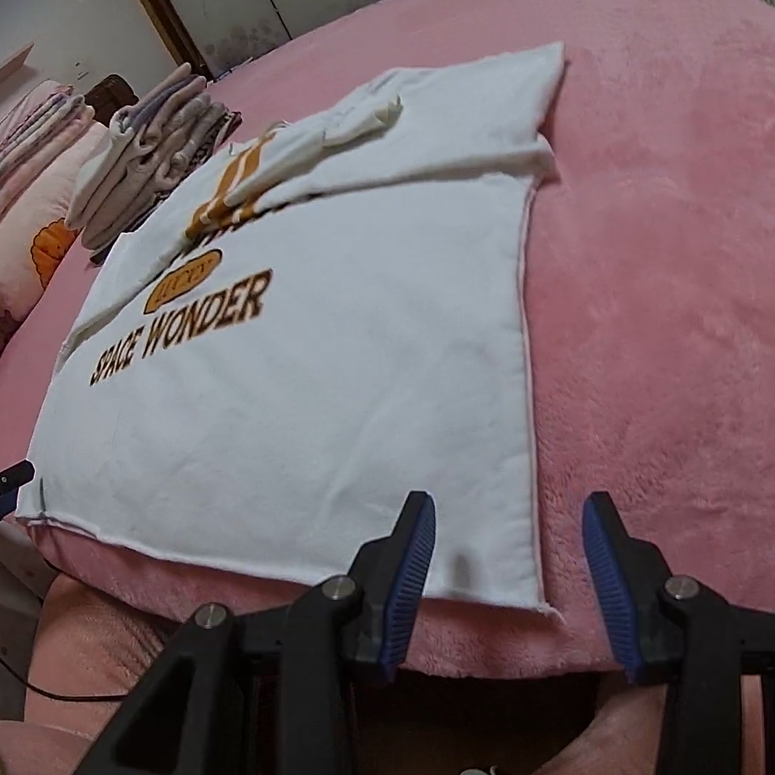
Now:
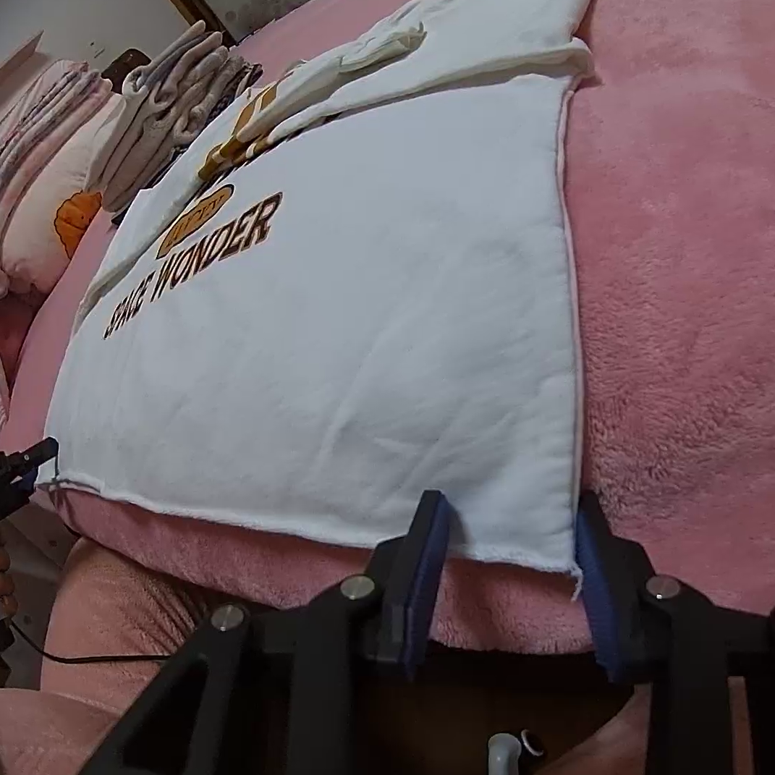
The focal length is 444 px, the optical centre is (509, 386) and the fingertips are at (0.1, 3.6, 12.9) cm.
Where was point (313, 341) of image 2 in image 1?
[311, 417]
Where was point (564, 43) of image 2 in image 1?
[529, 142]
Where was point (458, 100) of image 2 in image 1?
[433, 194]
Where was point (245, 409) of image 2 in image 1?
[249, 472]
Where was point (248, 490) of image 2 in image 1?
[252, 543]
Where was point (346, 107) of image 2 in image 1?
[329, 187]
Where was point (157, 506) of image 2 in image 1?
[157, 553]
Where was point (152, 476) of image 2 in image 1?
[153, 526]
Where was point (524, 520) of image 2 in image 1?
[494, 569]
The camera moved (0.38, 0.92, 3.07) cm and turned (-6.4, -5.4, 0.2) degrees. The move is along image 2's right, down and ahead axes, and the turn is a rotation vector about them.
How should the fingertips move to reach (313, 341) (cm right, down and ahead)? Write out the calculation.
Same point in image 1: (311, 417)
Lens distortion: small
Without the rotation = (311, 417) rotated by (6.4, 5.4, -0.2) degrees = (360, 368)
Disparity in x = 360 - 313 = 47 px
Pixels from centre = 360 - 509 = -149 px
Depth = (focal length * move right - pixels from centre * move ahead) / disparity = (444 * 0.38 - (-149) * 3.07) / 47 = (168.72 - (-457.43)) / 47 = 626.15 / 47 = 13.3 cm
Right of the camera ~ -6.3 cm
Down from the camera ~ -1.4 cm
From the fingertips = (right, down, depth) - fingertips = (-6.3, -1.4, 13.3) - (0.1, 3.6, 12.9) = (-6.4, -5.0, 0.4) cm
Between the fingers? no
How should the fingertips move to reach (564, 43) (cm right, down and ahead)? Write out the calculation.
Same point in image 1: (529, 142)
Lens distortion: too large to triangulate
Depth by eye ~ 16.0 cm
Right of the camera ~ 2.5 cm
Down from the camera ~ -16.0 cm
From the fingertips = (right, down, depth) - fingertips = (2.5, -16.0, 16.0) - (0.1, 3.6, 12.9) = (2.4, -19.6, 3.1) cm
Between the fingers? no
